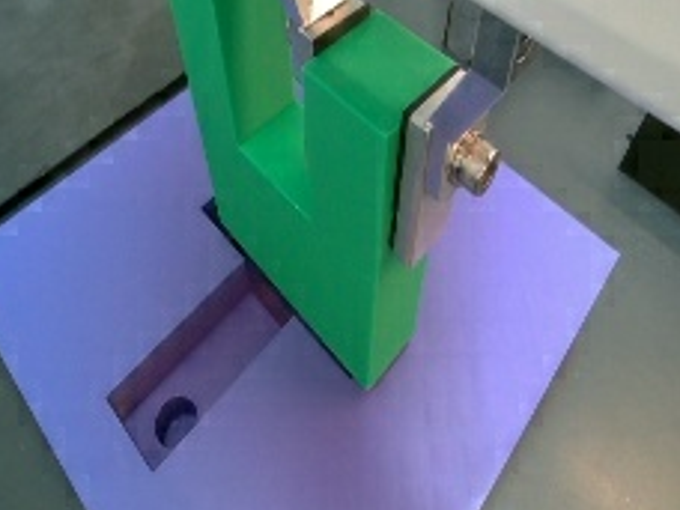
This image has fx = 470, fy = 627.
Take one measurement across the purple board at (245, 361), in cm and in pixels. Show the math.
Real size ≈ 24.0 cm
Edges: (2, 226), (484, 494)
Size in pixels = √((484 − 2)² + (494 − 226)²) = 551 px
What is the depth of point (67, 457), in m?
0.179
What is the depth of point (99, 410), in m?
0.188
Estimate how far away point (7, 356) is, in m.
0.197
